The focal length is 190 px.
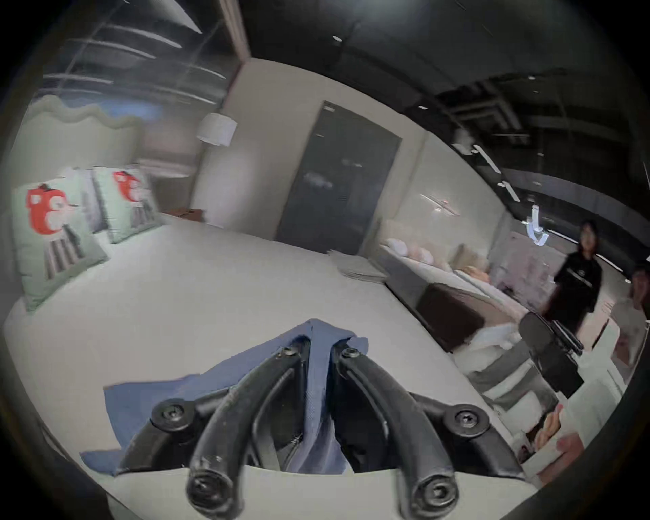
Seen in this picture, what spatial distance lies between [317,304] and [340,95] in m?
3.023

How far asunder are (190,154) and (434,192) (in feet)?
13.002

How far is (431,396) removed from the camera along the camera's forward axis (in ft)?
1.383

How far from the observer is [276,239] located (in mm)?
2851

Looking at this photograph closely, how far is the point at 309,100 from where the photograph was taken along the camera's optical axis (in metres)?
2.155

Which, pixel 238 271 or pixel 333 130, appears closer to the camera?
pixel 238 271

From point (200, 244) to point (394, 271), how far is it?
225.7cm

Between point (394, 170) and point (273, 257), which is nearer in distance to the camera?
point (273, 257)

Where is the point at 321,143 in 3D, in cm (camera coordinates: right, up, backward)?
(-6.4, 167.3, -245.7)

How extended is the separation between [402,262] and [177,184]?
293.0cm

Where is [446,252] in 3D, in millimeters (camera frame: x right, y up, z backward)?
(2497, 151, -3497)

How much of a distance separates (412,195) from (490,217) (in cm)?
287.7

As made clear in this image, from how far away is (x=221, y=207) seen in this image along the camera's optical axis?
2441mm

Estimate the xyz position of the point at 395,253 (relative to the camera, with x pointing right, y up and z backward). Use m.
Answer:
(1.025, 0.091, -2.688)

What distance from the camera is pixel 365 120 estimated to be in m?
2.427

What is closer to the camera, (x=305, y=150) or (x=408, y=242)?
(x=305, y=150)

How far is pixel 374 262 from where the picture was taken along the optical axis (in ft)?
9.664

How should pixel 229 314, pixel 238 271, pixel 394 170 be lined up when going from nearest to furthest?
1. pixel 229 314
2. pixel 238 271
3. pixel 394 170

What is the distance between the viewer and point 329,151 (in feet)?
8.294

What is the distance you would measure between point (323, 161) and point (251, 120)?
1226 mm

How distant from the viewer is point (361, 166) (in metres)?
2.709

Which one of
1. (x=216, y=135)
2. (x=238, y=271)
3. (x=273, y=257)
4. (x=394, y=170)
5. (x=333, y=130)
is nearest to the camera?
(x=238, y=271)

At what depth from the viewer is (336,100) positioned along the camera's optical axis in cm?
222.0
